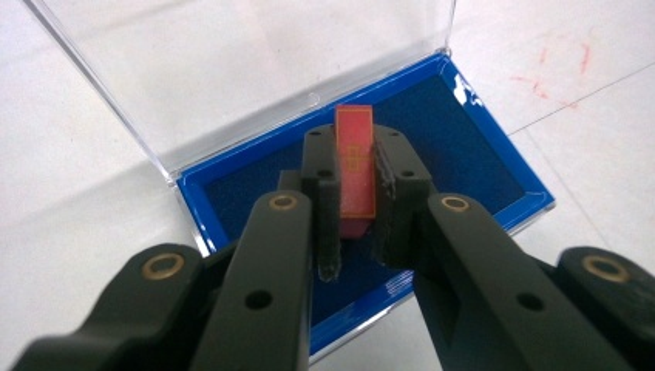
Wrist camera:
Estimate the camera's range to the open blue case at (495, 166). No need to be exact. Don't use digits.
Fourteen centimetres
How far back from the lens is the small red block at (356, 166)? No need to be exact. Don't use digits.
Ten centimetres
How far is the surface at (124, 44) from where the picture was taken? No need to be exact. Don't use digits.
Sixteen centimetres
